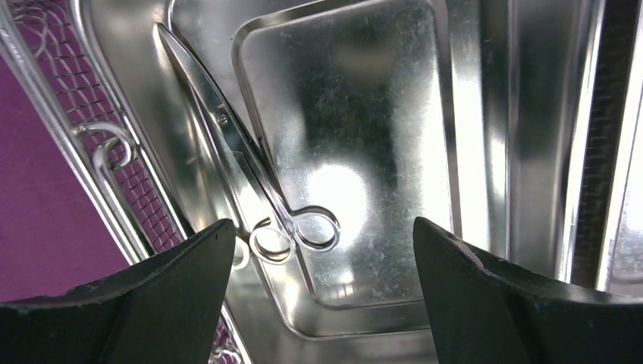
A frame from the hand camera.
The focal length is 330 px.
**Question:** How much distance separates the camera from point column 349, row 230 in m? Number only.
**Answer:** 0.187

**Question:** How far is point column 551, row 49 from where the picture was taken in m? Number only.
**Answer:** 0.126

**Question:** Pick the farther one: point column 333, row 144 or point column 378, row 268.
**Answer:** point column 378, row 268

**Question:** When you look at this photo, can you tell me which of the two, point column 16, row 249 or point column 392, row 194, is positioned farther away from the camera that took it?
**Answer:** point column 16, row 249

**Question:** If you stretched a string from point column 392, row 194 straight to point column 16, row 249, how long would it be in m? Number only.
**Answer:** 0.256

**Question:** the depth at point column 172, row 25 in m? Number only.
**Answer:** 0.145

